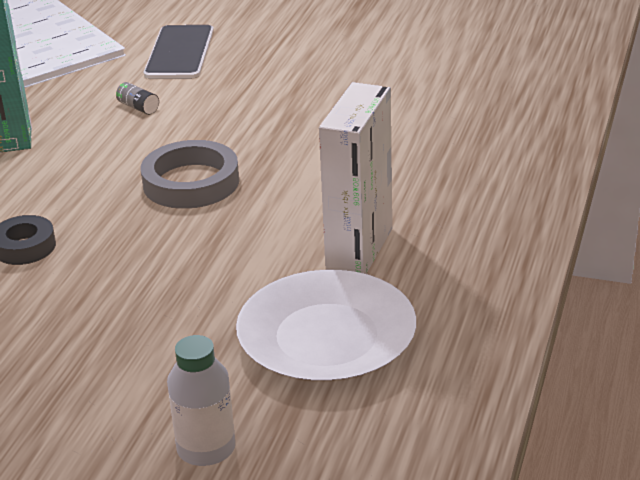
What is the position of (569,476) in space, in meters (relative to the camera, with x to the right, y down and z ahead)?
(0.394, 0.374, 2.047)

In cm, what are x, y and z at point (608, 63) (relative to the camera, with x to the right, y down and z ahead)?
(35.7, -21.9, 160.3)

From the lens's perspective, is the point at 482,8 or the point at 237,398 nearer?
the point at 237,398

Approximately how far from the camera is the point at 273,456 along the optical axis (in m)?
1.04

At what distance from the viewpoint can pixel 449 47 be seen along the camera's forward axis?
1660 mm

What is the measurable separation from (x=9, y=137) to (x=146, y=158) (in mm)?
178

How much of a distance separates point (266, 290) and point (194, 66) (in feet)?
1.67

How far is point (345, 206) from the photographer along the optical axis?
47.38 inches

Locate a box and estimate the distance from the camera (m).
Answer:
[356,177], 1.181 m

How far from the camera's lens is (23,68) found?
5.363ft

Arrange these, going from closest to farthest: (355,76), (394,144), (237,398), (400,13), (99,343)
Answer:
(237,398) < (99,343) < (394,144) < (355,76) < (400,13)

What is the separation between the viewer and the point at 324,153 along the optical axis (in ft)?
3.87

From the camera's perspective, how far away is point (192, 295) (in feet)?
4.05

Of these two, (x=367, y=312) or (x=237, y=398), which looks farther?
(x=367, y=312)

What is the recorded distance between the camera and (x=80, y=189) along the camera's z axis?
1.40m

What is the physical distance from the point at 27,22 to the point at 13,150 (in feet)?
1.10

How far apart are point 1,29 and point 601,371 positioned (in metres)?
1.28

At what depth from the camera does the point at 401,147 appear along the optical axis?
1452mm
